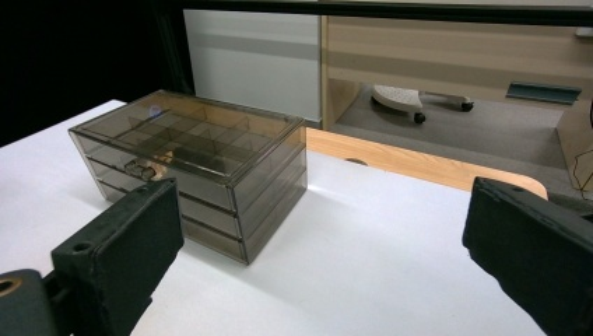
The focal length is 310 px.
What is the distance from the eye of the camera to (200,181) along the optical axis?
265 millimetres

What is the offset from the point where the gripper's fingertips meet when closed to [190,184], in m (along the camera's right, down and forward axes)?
(-0.104, 0.008, 0.163)

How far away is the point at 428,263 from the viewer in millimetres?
297

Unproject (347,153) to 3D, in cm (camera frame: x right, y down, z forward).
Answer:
(8.4, -2.3, 49.7)

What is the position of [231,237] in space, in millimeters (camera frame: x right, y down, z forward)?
(-62, 66, 290)

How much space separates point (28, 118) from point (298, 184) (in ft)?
3.724

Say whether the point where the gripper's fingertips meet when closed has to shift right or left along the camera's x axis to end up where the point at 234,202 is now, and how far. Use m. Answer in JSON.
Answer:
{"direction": "left", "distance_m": 0.060}

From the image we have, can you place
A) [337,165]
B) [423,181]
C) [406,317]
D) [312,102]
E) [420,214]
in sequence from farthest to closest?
1. [312,102]
2. [337,165]
3. [423,181]
4. [420,214]
5. [406,317]

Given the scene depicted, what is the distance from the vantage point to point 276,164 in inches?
11.82

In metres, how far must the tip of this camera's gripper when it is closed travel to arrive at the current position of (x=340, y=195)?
0.277

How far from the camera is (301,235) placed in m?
0.334

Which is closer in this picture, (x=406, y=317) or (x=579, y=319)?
(x=579, y=319)

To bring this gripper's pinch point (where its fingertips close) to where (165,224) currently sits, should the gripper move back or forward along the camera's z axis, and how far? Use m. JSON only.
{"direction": "back", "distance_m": 0.030}

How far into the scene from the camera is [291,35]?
4.797 feet

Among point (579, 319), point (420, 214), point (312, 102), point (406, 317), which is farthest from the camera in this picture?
point (312, 102)

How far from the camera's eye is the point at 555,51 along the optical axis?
1.075 m

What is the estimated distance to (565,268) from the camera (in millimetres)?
63

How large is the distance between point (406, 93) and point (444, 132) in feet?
1.126

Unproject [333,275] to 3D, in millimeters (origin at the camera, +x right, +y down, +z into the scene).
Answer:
(36, 103, 291)

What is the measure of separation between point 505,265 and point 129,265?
9.2cm

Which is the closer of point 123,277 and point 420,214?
point 123,277

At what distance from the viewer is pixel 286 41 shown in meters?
1.489

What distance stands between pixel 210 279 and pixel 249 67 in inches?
59.94

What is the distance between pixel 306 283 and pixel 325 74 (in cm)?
135.7

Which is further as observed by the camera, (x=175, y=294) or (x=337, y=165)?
(x=337, y=165)

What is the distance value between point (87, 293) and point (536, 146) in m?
1.948

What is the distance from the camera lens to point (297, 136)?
0.327 meters
